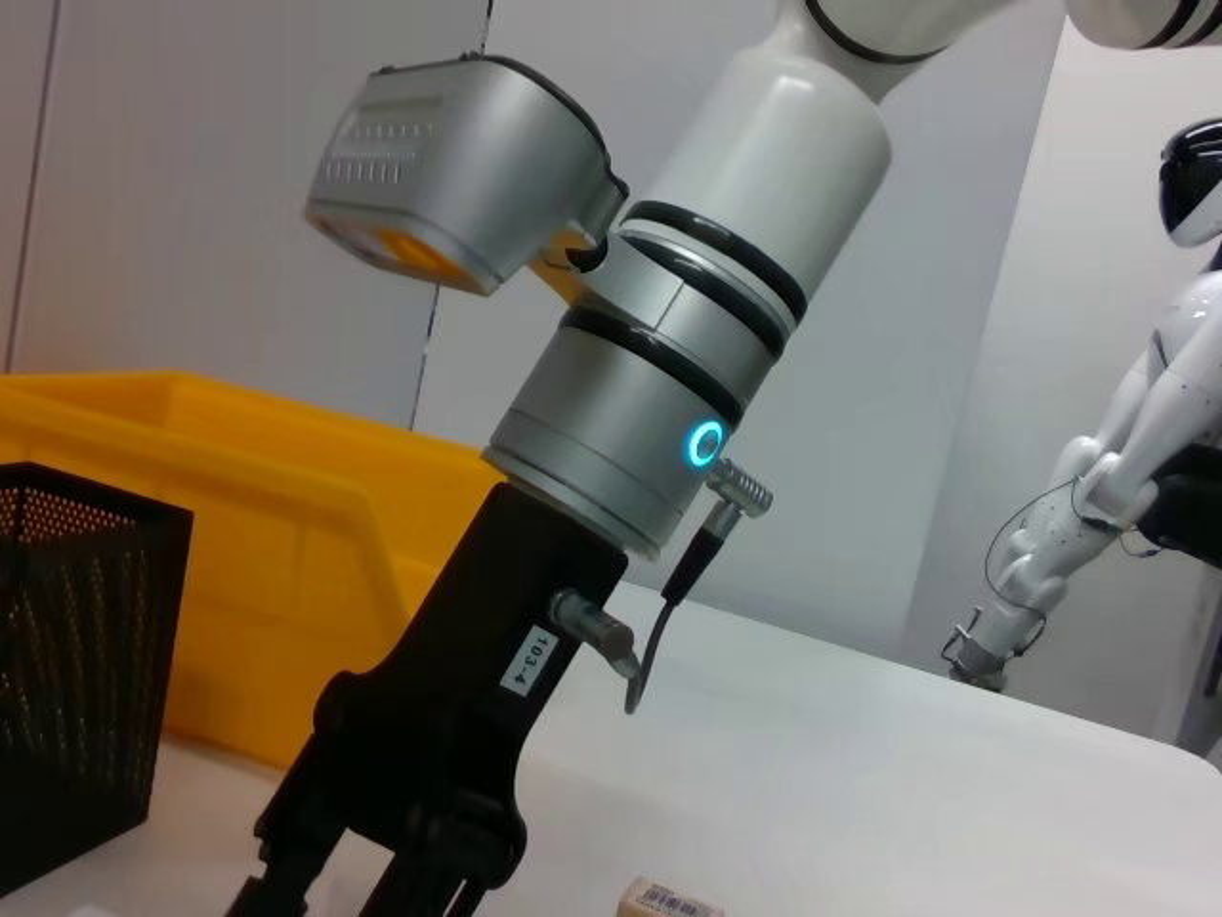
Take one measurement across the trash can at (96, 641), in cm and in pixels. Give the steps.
Actual span ≈ 11.8 cm
Edge pixels: (96, 484), (96, 845)
Span in pixels = 845 - 484 = 361 px
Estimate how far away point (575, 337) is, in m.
0.323
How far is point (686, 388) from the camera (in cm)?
31.5
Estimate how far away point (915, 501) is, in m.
0.838
